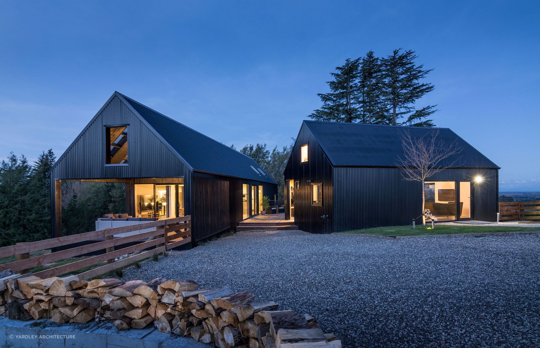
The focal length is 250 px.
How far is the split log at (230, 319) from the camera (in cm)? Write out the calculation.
Edges: (220, 316), (239, 321)
Actual size ~ 19.6 cm
Size in the image = sqrt((239 - 220)**2 + (321 - 316)**2) = 20 px
Depth = focal length * actual size / size in the image = 250 * 19.6 / 20 = 245.0 cm
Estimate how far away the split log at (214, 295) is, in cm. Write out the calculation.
Edges: (198, 300), (232, 289)
Actual size ~ 39.2 cm
Size in the image = sqrt((232 - 198)**2 + (300 - 289)**2) = 36 px
Depth = focal length * actual size / size in the image = 250 * 39.2 / 36 = 272.2 cm
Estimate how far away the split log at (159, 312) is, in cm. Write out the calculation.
Edges: (151, 316), (166, 304)
Actual size ~ 23.2 cm
Size in the image = sqrt((166 - 151)**2 + (316 - 304)**2) = 19 px
Depth = focal length * actual size / size in the image = 250 * 23.2 / 19 = 305.3 cm
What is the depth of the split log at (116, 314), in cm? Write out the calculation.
Edges: (103, 313), (126, 311)
Actual size ~ 28.2 cm
Size in the image = sqrt((126 - 103)**2 + (313 - 311)**2) = 23 px
Depth = focal length * actual size / size in the image = 250 * 28.2 / 23 = 306.5 cm
